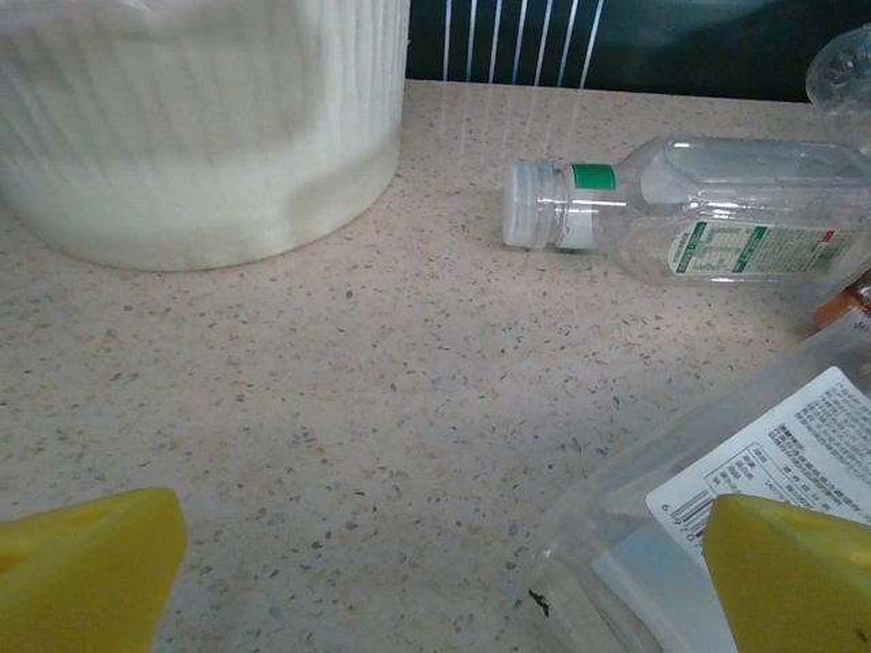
If the flattened white-label bottle at pixel column 784, row 452 must leave the photo by the nearest side, which way does it travel, left or right?
Answer: right
Pulling a blind down over this picture from the top, which disappears first: the flattened white-label bottle at pixel column 784, row 452 or the green-label bottle at pixel column 694, row 211?
Answer: the green-label bottle
Scanning the image from left to right, would you reach the green-label bottle at pixel column 694, row 211 after or before the gripper?
Answer: after
If someone said the flattened white-label bottle at pixel column 784, row 452 is farther from the camera than the green-label bottle at pixel column 694, row 211, would they be right or wrong?
Answer: wrong
If this photo were flipped upside down, would the flattened white-label bottle at pixel column 784, row 452 appear below the green-label bottle at pixel column 694, row 211?
Answer: no
